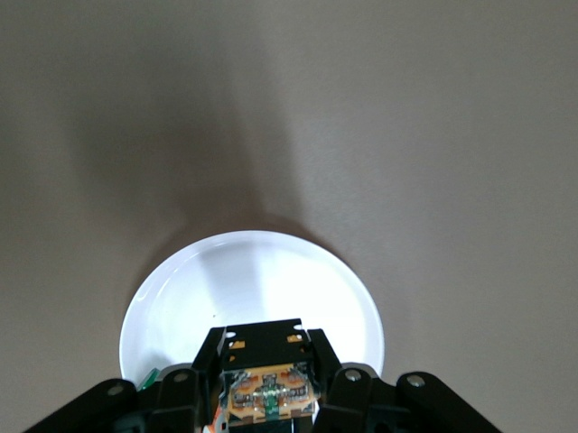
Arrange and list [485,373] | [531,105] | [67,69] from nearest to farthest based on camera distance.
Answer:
[67,69]
[531,105]
[485,373]

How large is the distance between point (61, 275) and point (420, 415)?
0.807 ft

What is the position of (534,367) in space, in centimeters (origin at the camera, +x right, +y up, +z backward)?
(19.7, -12.1, -28.0)

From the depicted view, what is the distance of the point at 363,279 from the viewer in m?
0.257

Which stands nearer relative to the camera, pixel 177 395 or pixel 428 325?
pixel 177 395

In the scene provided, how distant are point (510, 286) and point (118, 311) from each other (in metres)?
0.293

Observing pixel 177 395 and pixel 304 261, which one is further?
pixel 304 261

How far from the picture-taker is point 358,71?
0.231m

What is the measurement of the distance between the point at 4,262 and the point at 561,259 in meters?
0.405

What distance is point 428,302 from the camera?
264 mm

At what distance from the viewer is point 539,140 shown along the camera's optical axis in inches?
9.71

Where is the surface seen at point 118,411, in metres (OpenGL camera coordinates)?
(-0.051, -0.057, -0.102)

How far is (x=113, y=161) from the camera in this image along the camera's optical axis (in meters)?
0.231

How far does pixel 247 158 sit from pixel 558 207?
0.760 feet

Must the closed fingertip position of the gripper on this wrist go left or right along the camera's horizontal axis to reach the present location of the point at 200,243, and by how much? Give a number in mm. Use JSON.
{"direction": "left", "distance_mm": 50}

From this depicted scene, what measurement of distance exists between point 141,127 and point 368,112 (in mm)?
152

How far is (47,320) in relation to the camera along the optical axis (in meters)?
0.248

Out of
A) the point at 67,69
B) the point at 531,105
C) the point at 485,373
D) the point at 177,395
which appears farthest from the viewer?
the point at 485,373

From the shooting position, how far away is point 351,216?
9.77 inches

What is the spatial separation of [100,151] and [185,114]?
0.202 ft

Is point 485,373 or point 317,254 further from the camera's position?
point 485,373

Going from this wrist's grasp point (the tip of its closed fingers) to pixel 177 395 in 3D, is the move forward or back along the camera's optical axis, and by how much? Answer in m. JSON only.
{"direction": "back", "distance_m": 0.058}

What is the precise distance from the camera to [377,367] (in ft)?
0.840

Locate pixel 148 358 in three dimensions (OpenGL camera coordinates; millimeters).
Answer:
(-103, -101, -250)

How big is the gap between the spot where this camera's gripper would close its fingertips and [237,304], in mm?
91

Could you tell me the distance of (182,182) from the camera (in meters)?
0.237

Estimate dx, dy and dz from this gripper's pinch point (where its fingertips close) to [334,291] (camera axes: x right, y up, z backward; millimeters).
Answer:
(42, 6, -88)
